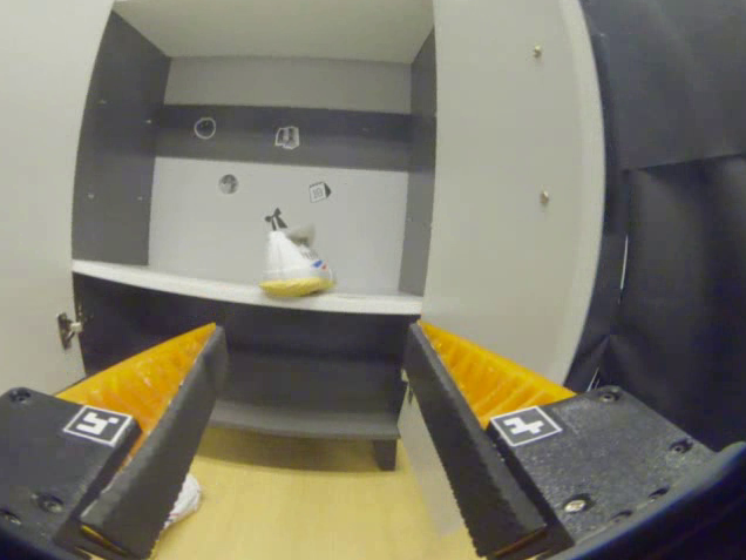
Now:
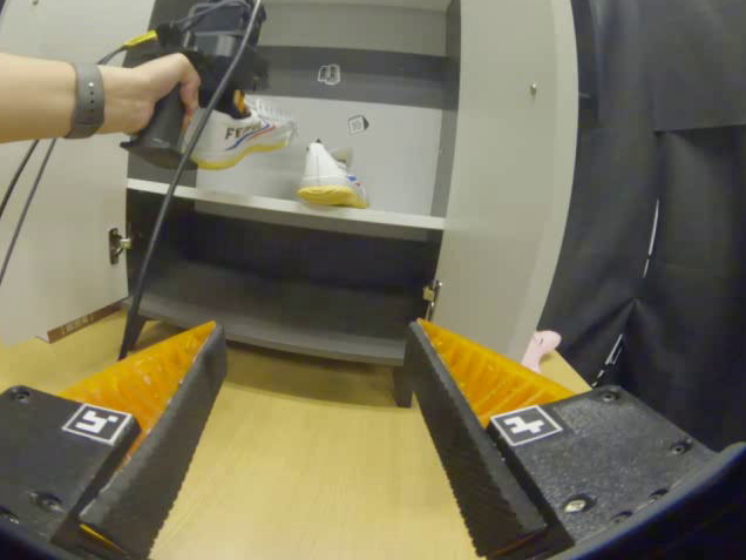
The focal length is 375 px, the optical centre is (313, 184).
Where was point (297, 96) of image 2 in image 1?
[254, 162]
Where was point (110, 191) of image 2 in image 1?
[55, 270]
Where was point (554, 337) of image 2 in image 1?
hidden
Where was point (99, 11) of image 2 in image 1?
[33, 69]
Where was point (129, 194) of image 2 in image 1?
[75, 277]
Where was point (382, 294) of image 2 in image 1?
[355, 369]
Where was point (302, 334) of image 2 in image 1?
[275, 425]
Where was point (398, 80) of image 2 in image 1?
[361, 140]
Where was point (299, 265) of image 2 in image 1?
[263, 342]
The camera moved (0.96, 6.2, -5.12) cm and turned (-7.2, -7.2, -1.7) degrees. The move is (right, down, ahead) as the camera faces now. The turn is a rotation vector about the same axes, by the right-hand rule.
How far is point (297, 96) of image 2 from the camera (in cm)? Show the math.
Match in image 1: (254, 162)
Lens distortion: too large to triangulate
Depth ~ 75.0 cm
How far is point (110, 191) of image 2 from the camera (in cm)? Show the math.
Match in image 1: (55, 270)
Lens distortion: too large to triangulate
Depth ~ 48.5 cm
